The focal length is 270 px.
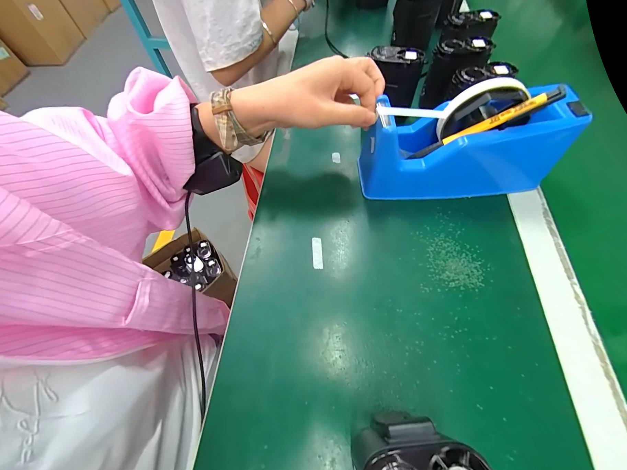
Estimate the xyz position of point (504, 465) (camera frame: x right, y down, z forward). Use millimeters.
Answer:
(141, 171, 197)

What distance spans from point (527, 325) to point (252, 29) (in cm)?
54.4

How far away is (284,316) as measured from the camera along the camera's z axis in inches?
10.29

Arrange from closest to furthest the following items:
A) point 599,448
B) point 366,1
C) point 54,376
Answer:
point 54,376
point 599,448
point 366,1

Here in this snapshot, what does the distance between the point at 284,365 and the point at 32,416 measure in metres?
0.16

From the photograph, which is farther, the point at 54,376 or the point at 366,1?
the point at 366,1

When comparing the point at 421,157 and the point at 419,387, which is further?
the point at 421,157

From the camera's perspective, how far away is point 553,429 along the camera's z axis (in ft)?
0.67

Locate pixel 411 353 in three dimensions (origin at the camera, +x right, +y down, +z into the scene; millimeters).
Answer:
(88, 106, 237)

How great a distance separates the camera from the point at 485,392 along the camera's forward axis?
0.722 ft

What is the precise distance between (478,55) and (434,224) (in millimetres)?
226

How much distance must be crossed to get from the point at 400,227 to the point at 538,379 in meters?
0.18

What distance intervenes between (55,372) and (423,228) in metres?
0.33

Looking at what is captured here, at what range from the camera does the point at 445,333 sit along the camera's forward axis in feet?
0.80

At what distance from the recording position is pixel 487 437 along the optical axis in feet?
0.67

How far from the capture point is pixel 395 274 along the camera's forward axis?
0.27m

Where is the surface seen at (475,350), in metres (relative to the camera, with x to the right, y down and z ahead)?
(0.144, 0.103, 0.236)

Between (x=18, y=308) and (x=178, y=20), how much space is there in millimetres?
593

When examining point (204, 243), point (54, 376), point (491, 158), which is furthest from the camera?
point (204, 243)

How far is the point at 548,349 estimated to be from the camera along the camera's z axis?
23.4cm

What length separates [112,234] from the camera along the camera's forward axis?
238mm

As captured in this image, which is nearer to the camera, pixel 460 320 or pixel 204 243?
pixel 460 320

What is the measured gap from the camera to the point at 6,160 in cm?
15.9
